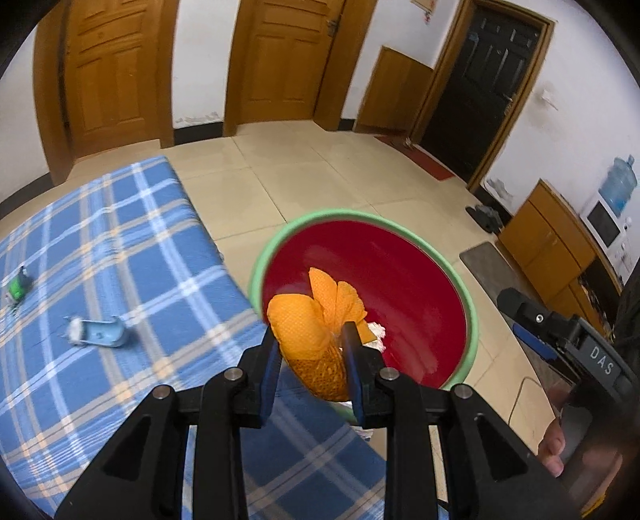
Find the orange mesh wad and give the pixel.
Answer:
(316,329)

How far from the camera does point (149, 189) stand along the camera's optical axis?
0.231 meters

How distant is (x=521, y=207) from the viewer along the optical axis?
3.637 feet

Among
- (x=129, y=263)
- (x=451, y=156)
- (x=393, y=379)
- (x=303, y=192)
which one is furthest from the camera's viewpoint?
(x=451, y=156)

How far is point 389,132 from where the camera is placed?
2.170m

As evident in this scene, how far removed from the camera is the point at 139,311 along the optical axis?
0.147 m

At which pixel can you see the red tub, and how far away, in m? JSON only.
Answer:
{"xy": [400, 276], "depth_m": 0.343}

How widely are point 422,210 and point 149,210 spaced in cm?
147.7

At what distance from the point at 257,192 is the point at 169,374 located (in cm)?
113.2

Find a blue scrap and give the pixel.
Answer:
(99,333)

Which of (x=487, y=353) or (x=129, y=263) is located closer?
(x=129, y=263)

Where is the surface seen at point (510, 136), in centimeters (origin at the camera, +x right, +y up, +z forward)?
(160.6, 106.5, 134.8)

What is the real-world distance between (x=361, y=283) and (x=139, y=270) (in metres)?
0.315

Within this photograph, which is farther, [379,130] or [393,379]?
[379,130]

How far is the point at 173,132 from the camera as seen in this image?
123.3 centimetres

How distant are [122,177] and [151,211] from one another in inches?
4.22

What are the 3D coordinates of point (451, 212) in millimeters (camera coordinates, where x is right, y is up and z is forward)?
(930, 360, 1495)

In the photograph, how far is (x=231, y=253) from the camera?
0.895 meters

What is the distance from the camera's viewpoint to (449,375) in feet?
0.656

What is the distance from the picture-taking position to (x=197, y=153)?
1288mm

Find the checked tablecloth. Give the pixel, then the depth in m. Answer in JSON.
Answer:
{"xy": [120, 248], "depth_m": 0.174}
